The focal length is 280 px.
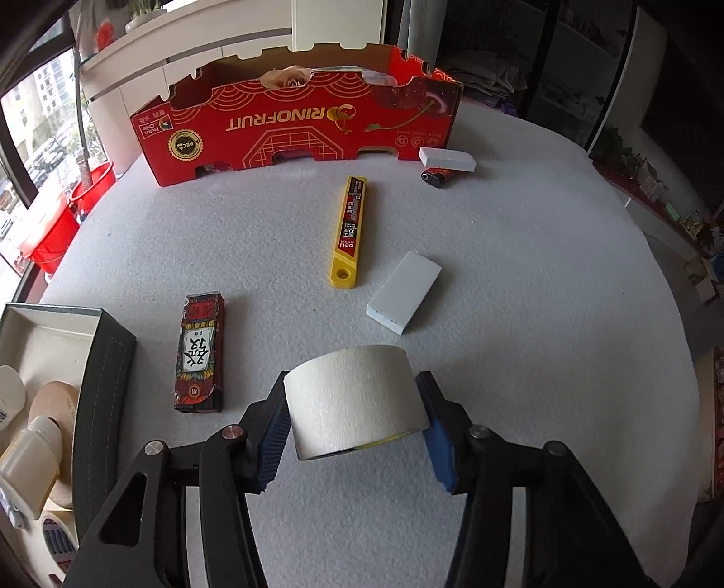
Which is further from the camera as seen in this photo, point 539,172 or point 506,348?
point 539,172

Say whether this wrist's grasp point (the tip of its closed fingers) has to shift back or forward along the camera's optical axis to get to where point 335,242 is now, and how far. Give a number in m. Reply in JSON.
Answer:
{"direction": "forward", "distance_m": 0.046}

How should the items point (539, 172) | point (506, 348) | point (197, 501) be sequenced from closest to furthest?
point (197, 501)
point (506, 348)
point (539, 172)

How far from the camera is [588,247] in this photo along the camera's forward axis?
19.8cm

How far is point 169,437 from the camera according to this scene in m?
0.11

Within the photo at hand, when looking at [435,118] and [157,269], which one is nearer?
[157,269]

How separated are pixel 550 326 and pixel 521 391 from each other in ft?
0.18

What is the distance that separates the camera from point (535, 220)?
0.20 metres

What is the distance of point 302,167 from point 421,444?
0.750 feet

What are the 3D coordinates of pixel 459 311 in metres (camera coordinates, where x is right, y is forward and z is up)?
(0.061, 0.155, -0.001)

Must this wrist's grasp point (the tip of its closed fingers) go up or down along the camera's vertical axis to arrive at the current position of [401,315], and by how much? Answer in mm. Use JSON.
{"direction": "up", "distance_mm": 31}

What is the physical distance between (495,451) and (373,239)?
145 mm

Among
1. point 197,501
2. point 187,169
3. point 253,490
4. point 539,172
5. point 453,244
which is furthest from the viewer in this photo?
point 539,172

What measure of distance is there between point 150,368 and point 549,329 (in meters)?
0.25

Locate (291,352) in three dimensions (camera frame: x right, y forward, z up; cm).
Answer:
(-3.2, 13.8, -2.2)

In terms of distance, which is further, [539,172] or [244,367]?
[539,172]

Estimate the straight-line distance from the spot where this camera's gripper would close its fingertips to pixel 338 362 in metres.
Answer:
0.05

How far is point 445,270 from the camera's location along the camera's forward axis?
169 millimetres

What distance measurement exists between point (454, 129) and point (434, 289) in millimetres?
264

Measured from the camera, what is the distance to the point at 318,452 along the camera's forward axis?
72 millimetres

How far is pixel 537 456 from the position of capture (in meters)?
0.06

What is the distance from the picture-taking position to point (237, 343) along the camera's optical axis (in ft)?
0.46

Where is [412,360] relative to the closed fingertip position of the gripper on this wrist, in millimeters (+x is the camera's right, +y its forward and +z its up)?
(29, 9, 8)

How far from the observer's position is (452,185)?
0.712 feet

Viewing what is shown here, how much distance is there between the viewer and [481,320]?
0.15 meters

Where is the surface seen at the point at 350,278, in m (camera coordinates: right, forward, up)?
(-0.003, 0.155, 0.017)

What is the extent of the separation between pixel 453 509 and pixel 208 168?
313 millimetres
